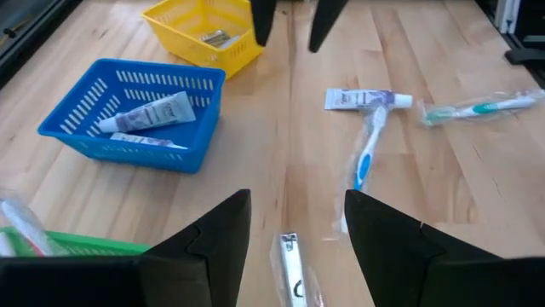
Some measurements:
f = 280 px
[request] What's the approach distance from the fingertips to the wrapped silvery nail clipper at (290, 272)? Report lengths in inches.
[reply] About 3.3 in along the axis.
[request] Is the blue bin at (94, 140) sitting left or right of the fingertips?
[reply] left
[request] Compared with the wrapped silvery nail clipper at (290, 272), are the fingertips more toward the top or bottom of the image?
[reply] The fingertips are nearer the top of the image than the wrapped silvery nail clipper at (290, 272).
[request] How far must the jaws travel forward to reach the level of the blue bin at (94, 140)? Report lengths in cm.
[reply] It's 13.8 cm.
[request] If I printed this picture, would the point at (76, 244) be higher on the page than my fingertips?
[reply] No.
